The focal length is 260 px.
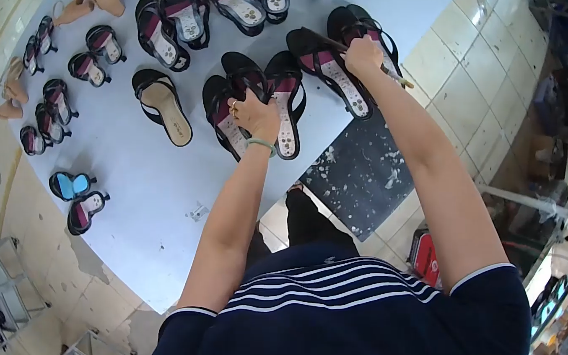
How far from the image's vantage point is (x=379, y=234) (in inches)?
55.17

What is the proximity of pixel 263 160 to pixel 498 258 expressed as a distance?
377mm

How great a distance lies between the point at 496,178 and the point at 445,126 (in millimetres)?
602

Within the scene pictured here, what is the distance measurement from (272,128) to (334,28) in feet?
0.990

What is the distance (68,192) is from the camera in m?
0.588

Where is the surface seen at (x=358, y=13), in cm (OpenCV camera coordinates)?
(20.1, -42.2, 54.9)

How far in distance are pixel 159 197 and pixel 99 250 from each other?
0.311 m

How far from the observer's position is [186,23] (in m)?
0.454

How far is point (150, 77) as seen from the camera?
555 mm

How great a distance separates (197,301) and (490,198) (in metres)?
1.965

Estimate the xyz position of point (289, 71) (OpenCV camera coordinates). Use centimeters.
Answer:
(1.4, -23.6, 54.2)

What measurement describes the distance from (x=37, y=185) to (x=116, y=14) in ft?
6.051

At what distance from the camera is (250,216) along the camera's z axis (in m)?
0.400

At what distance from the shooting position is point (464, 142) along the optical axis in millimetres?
1329

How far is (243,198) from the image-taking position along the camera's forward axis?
0.399m

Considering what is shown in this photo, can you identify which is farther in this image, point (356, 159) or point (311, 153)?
point (356, 159)

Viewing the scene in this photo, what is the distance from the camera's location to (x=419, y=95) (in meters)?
1.284

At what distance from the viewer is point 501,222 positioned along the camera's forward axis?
1137 millimetres

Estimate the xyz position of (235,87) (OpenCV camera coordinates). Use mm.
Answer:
(-106, -199, 538)
